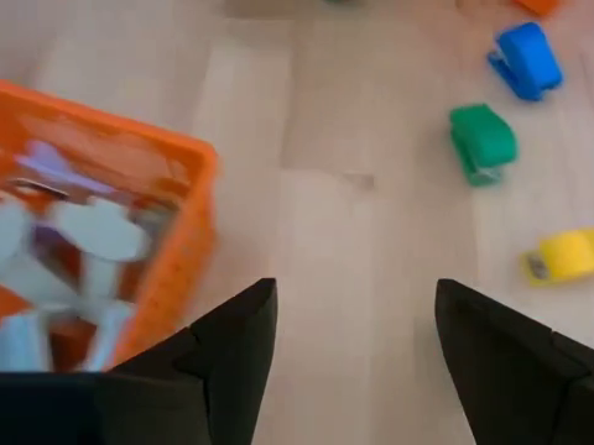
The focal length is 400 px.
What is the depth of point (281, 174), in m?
0.20
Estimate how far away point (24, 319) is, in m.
0.14
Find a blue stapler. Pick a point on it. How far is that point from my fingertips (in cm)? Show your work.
Where the fingertips would meet: at (355, 296), depth ≈ 11.0 cm
Blue stapler: at (525, 63), depth ≈ 20.0 cm
Ahead = object depth − fingertip depth = 20.0 − 11.0 = 9.0 cm
Right of the fingertips ≈ 9.4 cm
Down from the fingertips ≈ -10.1 cm
Total distance = √(ahead² + right² + down²) = √(9.0² + 9.4² + (-10.1)²) = 16.5 cm
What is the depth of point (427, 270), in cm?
18.2
